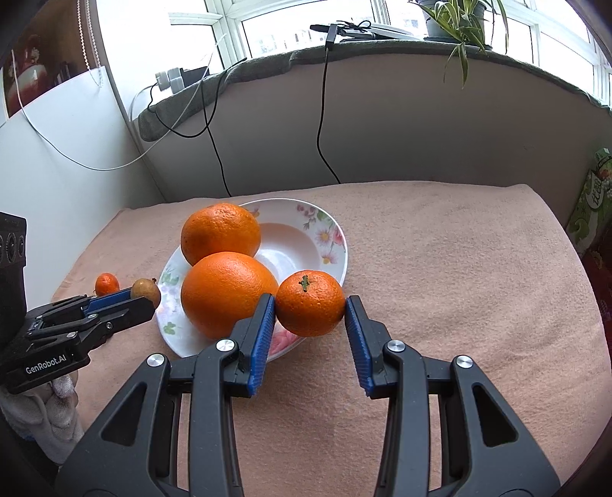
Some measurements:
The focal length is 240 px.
A grasp on the mandarin requires a jaw opening of about three centimetres.
Measured from the camera, the mandarin is eleven centimetres away.
